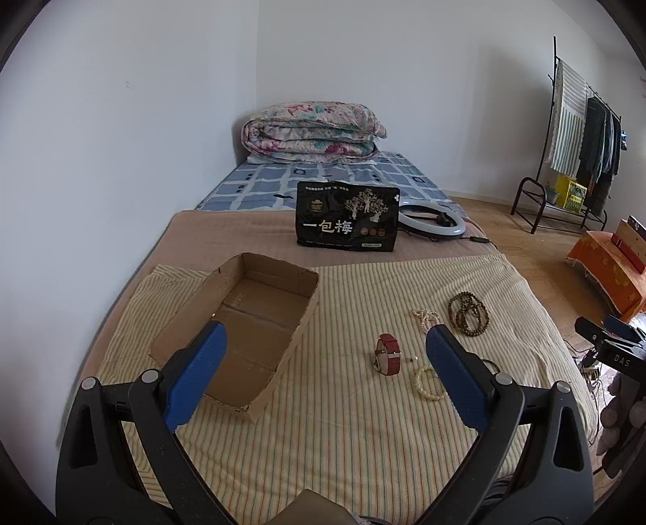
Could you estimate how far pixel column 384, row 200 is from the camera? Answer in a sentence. That's 538 millimetres.
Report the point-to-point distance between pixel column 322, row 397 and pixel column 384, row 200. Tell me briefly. About 423 millimetres, straight-line.
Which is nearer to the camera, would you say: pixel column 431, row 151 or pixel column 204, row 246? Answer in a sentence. Pixel column 204, row 246 is closest.
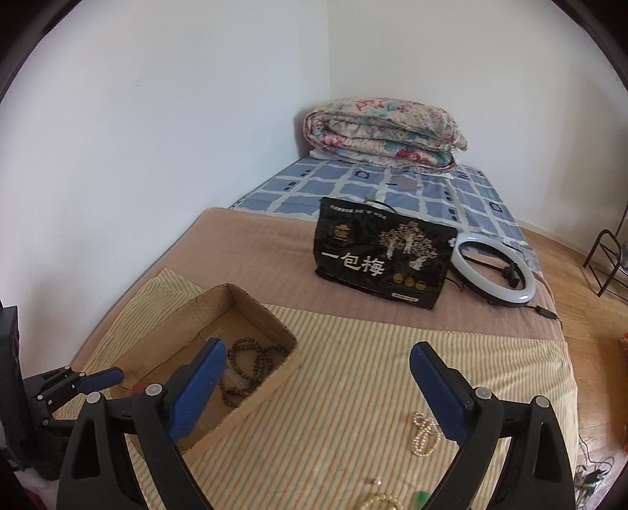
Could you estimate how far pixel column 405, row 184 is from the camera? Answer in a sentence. That's 857 millimetres.
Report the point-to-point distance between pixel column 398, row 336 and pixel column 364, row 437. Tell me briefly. About 165 millimetres, straight-line.
